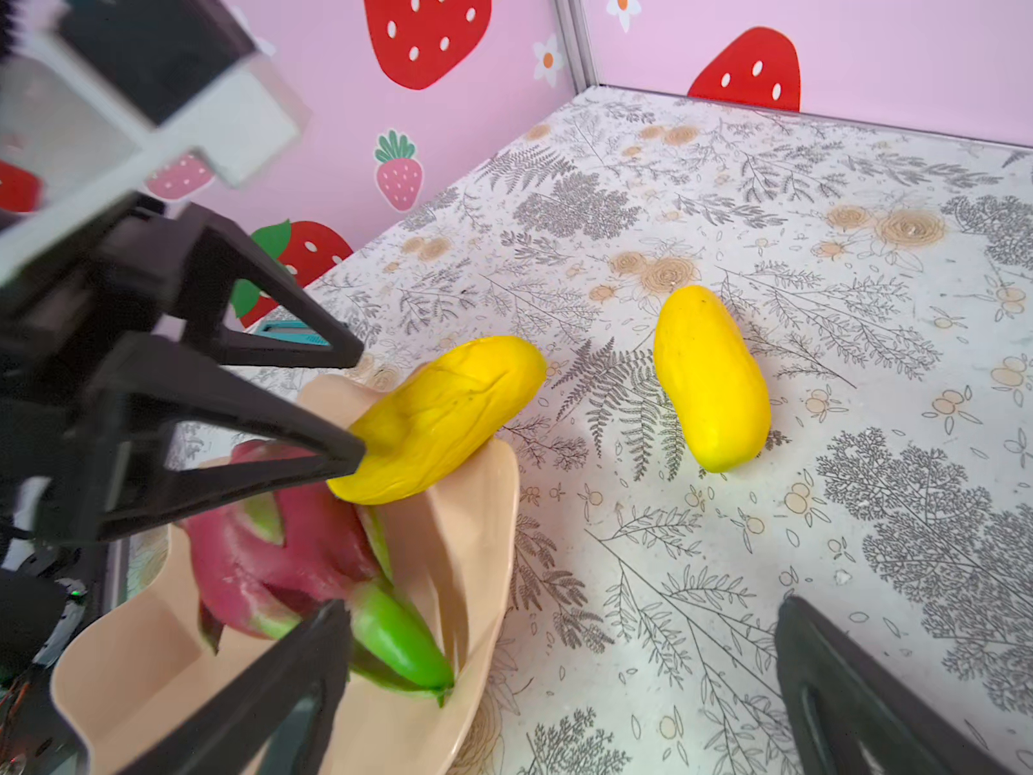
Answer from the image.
**Question:** Looking from the camera, on which side of the dragon fruit seen at column 284, row 550 would you fail to find the yellow oblong fruit seen at column 710, row 375, left or right?
**Answer:** Left.

**Question:** If the photo is trimmed a little at a time from the top, which of the dragon fruit seen at column 284, row 550 or the yellow oblong fruit seen at column 710, row 375 gets cut off first?
**Answer:** The yellow oblong fruit.

**Question:** Which way would a fan aimed from the yellow oblong fruit seen at column 710, row 375 at the dragon fruit seen at column 284, row 550 push the air, left or right as seen by the camera?
**Answer:** Left.

**Question:** Was the camera aimed too far right to have the fruit bowl seen at column 138, row 671 centred?
**Answer:** Yes.

